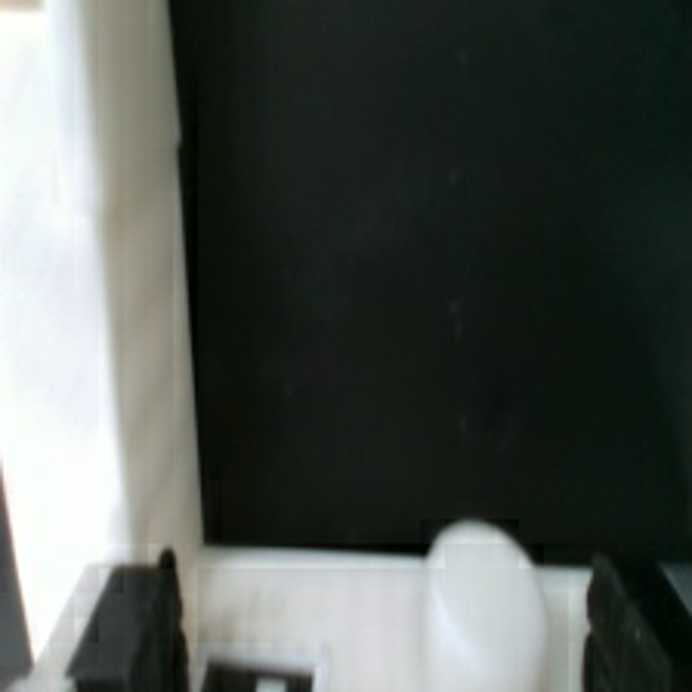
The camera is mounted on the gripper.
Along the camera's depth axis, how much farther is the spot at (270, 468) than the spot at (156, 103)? Around 0.9 inches
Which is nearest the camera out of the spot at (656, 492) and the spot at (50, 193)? The spot at (50, 193)
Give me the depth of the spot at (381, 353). Around 4.0 inches
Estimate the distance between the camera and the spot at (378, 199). Around 3.8 inches
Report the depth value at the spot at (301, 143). Around 3.7 inches
